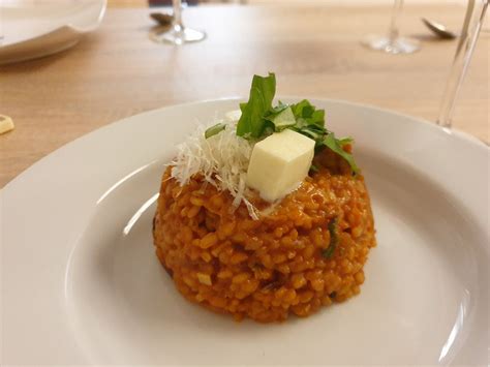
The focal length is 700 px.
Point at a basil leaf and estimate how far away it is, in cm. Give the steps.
Position in the image: (256, 106)
Edges: (246, 138), (270, 72)
Size in the image = sqrt((270 - 246)^2 + (138 - 72)^2) = 70 px
Actual size: about 3.4 cm
Distance from the camera = focal length * actual size / size in the image = 700 * 3.4 / 70 = 34.0 cm
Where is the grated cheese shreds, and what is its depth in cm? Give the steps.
Position in the image: (216, 162)
Edges: (184, 142), (256, 210)
Size in the image = sqrt((256 - 184)^2 + (210 - 142)^2) = 99 px
Actual size: about 4.9 cm
Distance from the camera = focal length * actual size / size in the image = 700 * 4.9 / 99 = 34.6 cm
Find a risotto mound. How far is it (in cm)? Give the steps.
Position in the image: (267, 245)
Edges: (157, 251), (374, 237)
Size in the image = sqrt((374 - 157)^2 + (251 - 237)^2) = 217 px
Actual size: about 10.6 cm
Distance from the camera = focal length * actual size / size in the image = 700 * 10.6 / 217 = 34.2 cm
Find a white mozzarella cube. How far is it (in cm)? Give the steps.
Position in the image: (279, 163)
Edges: (257, 190), (303, 135)
Size in the image = sqrt((303 - 257)^2 + (190 - 135)^2) = 72 px
Actual size: about 3.3 cm
Distance from the camera = focal length * actual size / size in the image = 700 * 3.3 / 72 = 32.1 cm
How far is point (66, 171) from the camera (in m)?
0.377
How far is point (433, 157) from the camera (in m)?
0.403
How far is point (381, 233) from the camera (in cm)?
40.0
